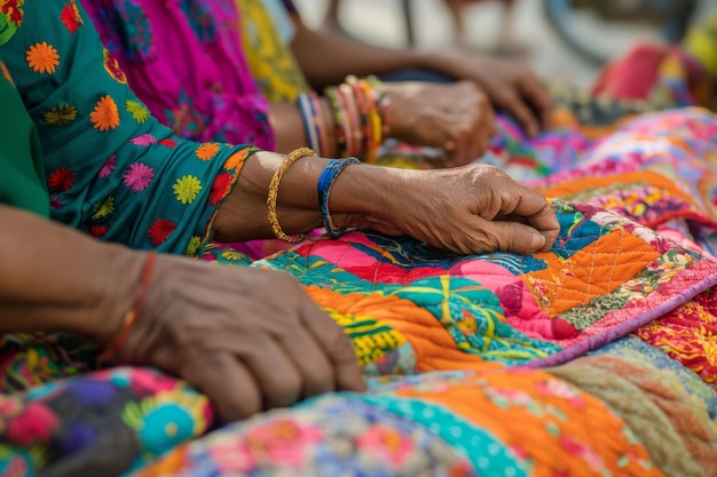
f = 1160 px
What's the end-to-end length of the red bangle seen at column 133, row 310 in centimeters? 6.3
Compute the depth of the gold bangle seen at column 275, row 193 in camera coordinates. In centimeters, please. 77.9
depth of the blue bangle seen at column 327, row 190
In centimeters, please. 77.4
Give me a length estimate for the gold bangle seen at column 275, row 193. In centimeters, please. 6.0
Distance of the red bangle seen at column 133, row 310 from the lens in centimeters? 61.5
